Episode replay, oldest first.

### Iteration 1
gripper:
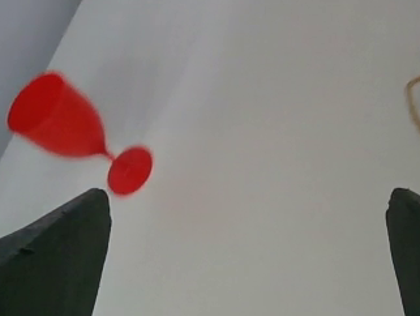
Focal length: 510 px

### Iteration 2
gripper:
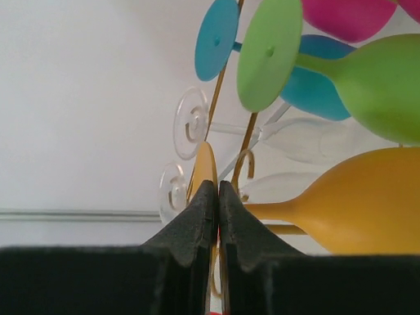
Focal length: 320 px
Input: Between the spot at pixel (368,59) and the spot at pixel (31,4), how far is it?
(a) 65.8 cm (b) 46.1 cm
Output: b
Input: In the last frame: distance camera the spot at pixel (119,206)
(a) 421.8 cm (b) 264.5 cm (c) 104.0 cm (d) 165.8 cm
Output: c
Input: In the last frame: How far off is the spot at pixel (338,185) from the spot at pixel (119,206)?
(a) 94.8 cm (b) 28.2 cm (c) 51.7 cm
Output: a
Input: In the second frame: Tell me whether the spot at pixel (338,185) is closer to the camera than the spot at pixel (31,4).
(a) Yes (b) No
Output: a
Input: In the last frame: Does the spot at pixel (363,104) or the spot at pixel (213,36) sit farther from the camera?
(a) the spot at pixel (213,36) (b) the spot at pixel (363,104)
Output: a
